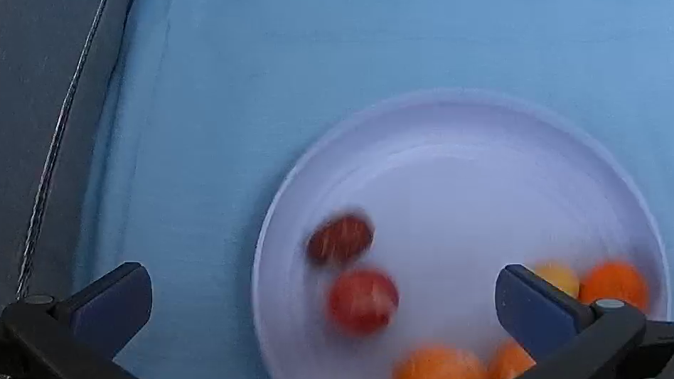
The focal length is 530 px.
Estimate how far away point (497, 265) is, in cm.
24.4
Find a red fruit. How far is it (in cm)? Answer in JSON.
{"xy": [363, 296], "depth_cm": 21.9}
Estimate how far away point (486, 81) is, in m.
0.317
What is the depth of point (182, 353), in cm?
22.4
